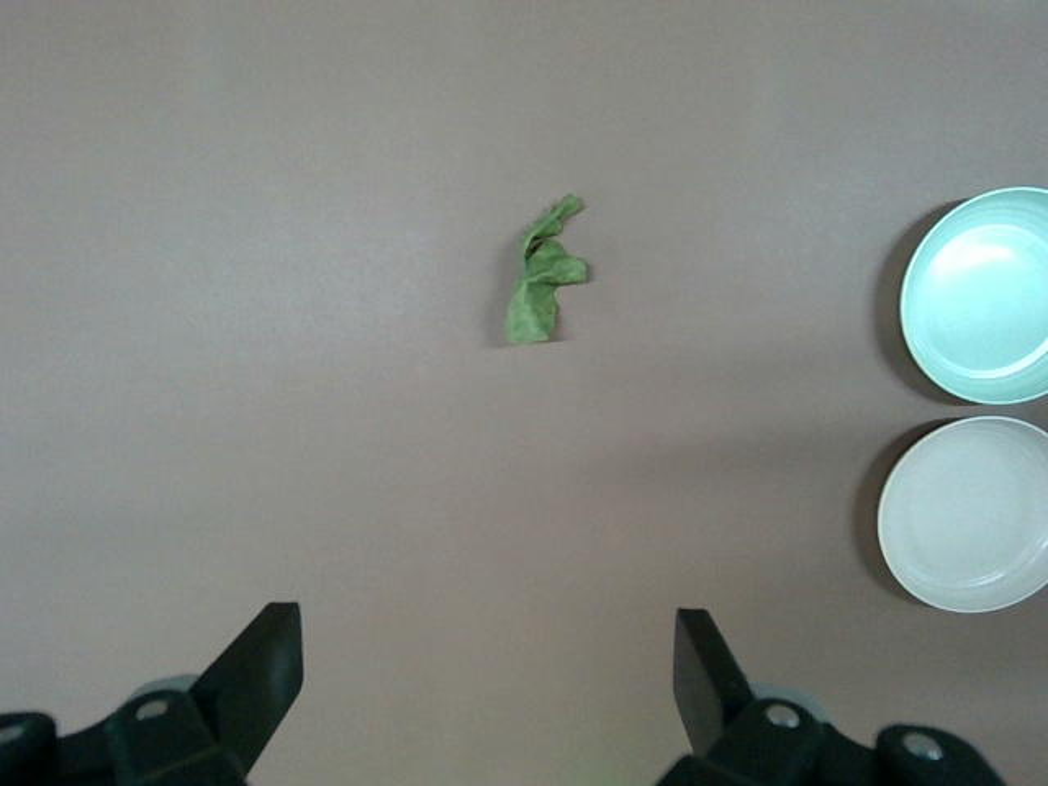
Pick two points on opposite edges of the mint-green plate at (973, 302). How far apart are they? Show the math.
True span ≈ 18.6 cm
Edges: (974, 198), (974, 400)
Span in the image = 400 - 198 = 202 px
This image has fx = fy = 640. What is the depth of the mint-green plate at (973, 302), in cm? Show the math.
Depth = focal length × true span / span in the image = 640 × 18.6 / 202 = 58.9 cm
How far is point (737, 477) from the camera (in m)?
0.63
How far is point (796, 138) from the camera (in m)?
0.58
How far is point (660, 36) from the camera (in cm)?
57.2
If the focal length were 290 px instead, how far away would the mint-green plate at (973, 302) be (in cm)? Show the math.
Depth = focal length × true span / span in the image = 290 × 18.6 / 202 = 26.7 cm
